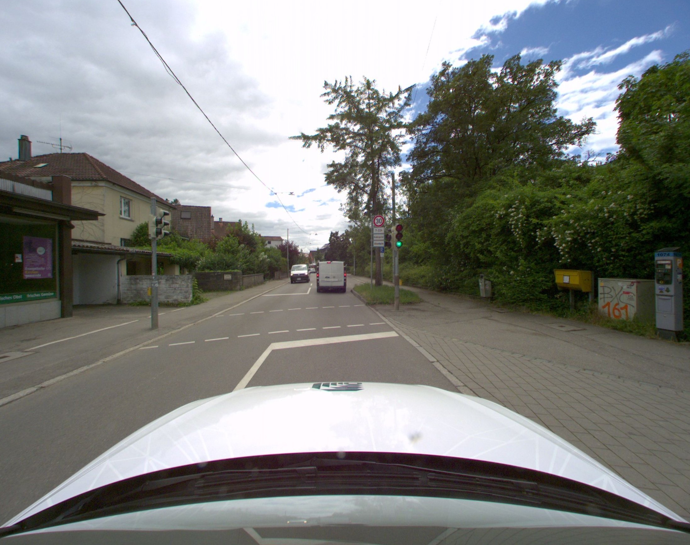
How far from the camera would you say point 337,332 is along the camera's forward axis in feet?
24.0

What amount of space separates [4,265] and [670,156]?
17653 mm

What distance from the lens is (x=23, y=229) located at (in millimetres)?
9245

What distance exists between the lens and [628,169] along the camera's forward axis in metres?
7.23

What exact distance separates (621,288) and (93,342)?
1217 cm

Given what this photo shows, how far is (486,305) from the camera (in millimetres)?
11385

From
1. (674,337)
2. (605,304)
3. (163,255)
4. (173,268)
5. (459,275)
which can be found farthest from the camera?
(173,268)

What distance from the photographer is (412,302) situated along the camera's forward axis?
13159mm

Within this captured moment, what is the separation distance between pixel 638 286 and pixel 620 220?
1.56 meters

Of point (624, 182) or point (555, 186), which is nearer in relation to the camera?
point (624, 182)

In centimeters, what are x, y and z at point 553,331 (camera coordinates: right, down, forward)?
(496, 139, 755)

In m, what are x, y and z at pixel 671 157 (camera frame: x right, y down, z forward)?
(6.43, -2.25, 6.28)

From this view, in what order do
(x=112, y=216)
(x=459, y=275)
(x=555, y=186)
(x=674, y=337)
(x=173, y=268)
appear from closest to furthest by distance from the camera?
(x=674, y=337)
(x=555, y=186)
(x=459, y=275)
(x=173, y=268)
(x=112, y=216)

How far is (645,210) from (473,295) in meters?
6.75

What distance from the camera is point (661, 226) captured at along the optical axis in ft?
23.0

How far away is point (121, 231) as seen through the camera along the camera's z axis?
20.9 m

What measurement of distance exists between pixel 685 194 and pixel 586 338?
3.17m

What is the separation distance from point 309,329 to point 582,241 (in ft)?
25.9

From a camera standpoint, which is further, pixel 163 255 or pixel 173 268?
pixel 173 268

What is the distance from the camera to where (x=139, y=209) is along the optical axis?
23054 mm

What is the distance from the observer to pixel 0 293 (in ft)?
30.5

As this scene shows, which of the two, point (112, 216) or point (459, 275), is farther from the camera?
point (112, 216)

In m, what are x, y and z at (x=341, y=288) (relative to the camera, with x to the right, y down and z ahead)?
(-0.29, 0.92, 18.35)
